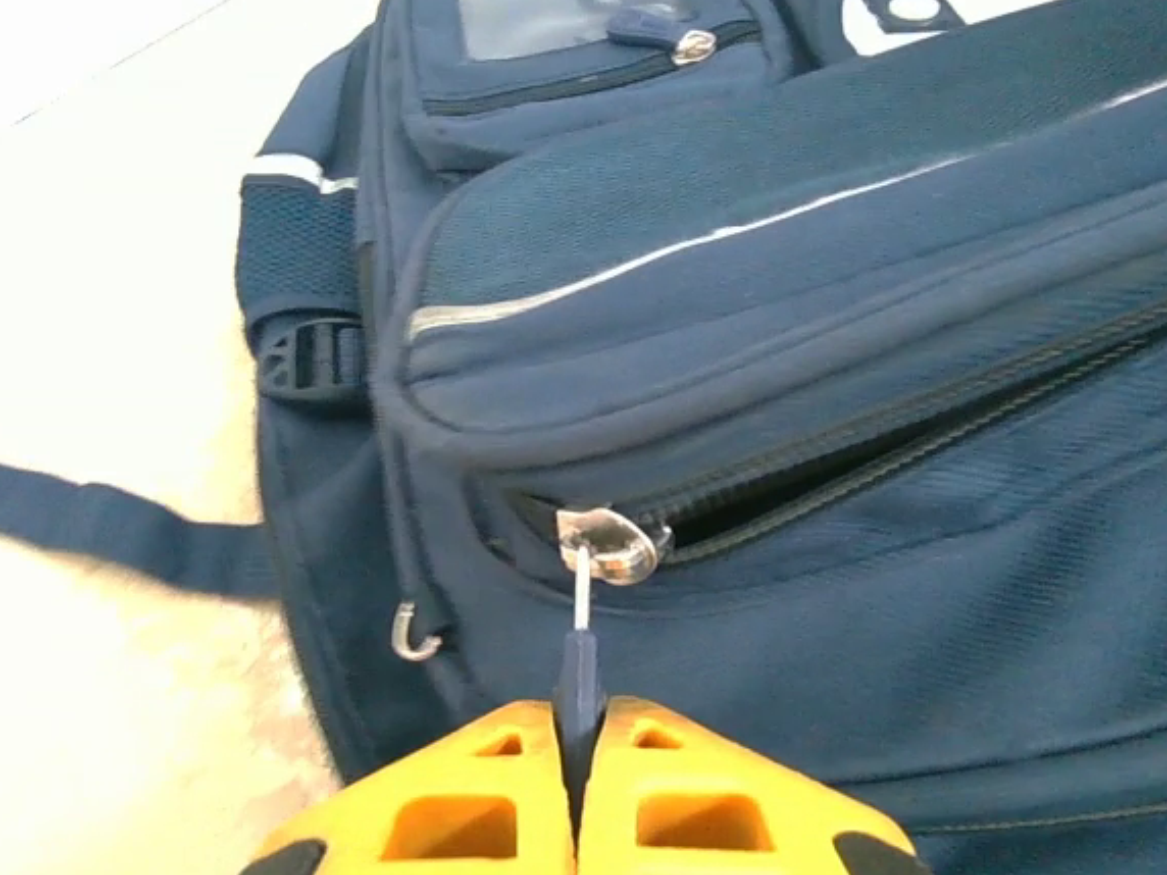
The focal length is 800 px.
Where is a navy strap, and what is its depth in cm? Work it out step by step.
Location: (109, 525)
Endpoints: (100, 559), (118, 490)
Apparent size = √((118 − 100)² + (559 − 490)²) = 71 px
True size ≈ 2.3 cm
Depth = focal length × true size / apparent size = 800 × 2.3 / 71 = 25.9 cm
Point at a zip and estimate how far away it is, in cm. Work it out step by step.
Location: (739, 31)
Endpoints: (441, 115), (759, 28)
Apparent size = √((759 − 441)² + (115 − 28)²) = 330 px
True size ≈ 10.6 cm
Depth = focal length × true size / apparent size = 800 × 10.6 / 330 = 25.7 cm
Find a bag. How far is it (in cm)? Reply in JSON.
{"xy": [851, 341], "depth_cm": 11.2}
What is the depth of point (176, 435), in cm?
27.8
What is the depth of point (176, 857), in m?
0.199
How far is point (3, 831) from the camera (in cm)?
20.8
